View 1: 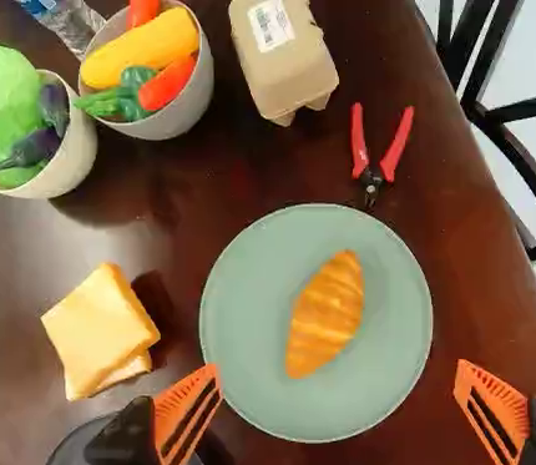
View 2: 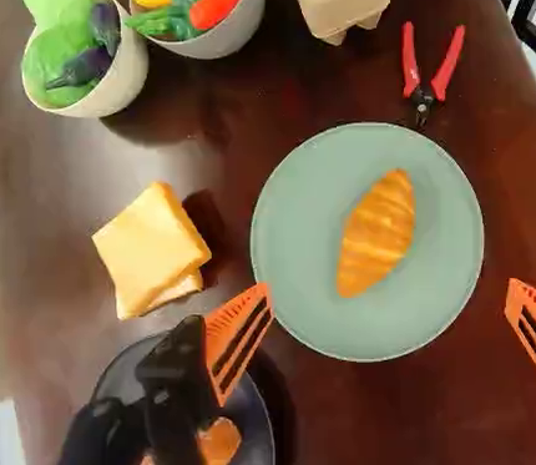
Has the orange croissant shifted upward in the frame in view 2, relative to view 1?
Yes
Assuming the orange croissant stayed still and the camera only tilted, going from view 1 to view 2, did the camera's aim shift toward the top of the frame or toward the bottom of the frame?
Toward the bottom of the frame
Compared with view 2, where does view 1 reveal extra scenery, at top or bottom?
Top
